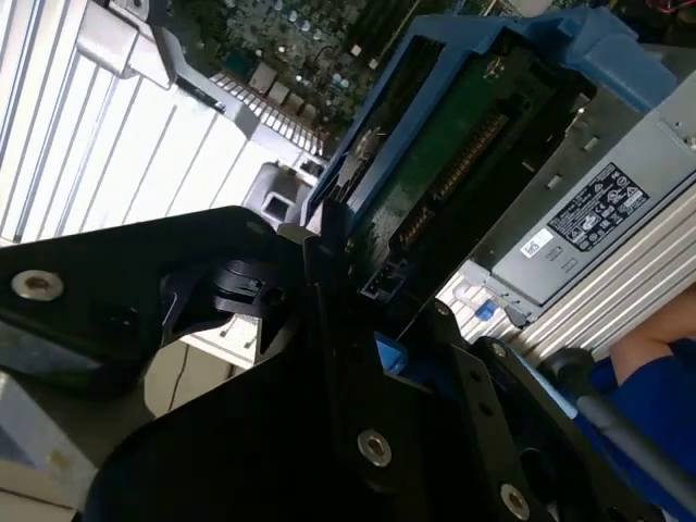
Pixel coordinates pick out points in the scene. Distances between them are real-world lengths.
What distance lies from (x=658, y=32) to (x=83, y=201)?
0.606 meters

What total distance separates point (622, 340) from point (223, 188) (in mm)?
782

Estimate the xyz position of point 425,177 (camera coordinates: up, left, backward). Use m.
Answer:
(0.022, -0.020, -0.109)

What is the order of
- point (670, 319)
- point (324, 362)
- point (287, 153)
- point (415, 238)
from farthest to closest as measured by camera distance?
1. point (670, 319)
2. point (287, 153)
3. point (415, 238)
4. point (324, 362)

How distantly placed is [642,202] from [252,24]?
1.208 ft

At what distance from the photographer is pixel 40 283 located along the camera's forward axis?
64 millimetres

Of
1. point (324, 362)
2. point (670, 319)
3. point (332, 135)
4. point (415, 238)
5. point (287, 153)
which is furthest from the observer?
point (670, 319)

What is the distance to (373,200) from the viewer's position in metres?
0.131

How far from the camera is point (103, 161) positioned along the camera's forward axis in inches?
18.95

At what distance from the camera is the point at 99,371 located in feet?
0.199

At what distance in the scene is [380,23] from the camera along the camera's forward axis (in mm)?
391

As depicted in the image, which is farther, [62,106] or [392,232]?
[62,106]

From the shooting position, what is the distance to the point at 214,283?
0.316 ft

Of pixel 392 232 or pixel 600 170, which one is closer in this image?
pixel 392 232

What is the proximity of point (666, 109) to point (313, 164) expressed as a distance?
25.3 centimetres

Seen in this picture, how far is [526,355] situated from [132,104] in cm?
62.1

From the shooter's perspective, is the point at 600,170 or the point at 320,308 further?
the point at 600,170

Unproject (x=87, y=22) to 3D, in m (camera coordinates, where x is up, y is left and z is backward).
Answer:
(0.149, 0.161, -0.262)

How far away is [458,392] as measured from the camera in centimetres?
8.6

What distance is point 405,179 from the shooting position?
0.119 metres

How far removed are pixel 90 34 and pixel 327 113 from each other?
0.217 m

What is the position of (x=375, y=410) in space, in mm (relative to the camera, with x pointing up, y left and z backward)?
(-24, -4, -71)

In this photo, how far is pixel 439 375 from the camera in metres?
0.096
